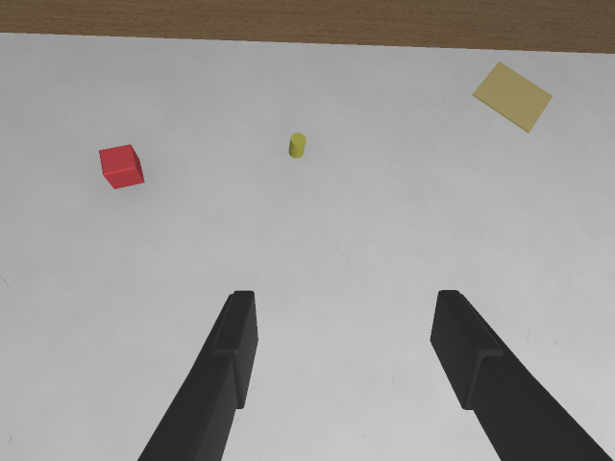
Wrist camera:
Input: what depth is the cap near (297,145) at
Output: 32.2 cm.
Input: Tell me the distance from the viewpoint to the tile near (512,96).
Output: 42.2 cm.
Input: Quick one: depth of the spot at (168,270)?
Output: 28.1 cm.
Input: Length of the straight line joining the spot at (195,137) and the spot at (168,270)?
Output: 14.0 cm.
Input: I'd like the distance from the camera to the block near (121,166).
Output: 28.2 cm.
